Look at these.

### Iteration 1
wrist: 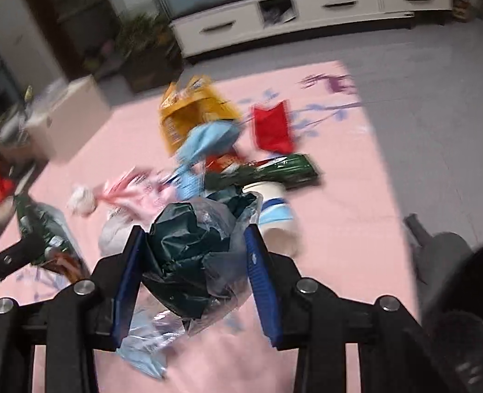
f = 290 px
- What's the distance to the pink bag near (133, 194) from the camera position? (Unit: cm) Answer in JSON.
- {"result_cm": 30.7}
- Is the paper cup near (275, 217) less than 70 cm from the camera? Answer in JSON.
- {"result": true}
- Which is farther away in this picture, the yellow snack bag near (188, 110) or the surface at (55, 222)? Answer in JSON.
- {"result": "yellow snack bag near (188, 110)"}

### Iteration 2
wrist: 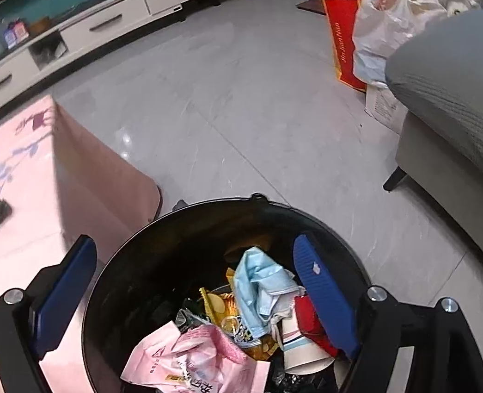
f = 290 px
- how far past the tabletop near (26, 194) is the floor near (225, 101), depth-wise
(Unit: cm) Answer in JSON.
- {"result_cm": 73.4}
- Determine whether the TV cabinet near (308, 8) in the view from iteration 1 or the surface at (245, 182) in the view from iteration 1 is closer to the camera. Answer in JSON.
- {"result": "surface at (245, 182) in the view from iteration 1"}
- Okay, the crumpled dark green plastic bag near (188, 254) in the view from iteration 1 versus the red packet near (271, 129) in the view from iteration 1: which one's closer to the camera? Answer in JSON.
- {"result": "crumpled dark green plastic bag"}
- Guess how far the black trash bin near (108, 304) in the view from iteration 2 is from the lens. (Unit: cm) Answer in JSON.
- {"result_cm": 21.8}
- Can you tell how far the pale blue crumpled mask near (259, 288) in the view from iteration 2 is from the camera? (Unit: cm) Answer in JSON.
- {"result_cm": 26.7}
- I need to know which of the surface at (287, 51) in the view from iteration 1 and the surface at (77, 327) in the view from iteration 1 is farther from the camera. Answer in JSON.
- {"result": "surface at (287, 51) in the view from iteration 1"}
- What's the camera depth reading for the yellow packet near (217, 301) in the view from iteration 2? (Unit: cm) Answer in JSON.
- {"result_cm": 29.9}
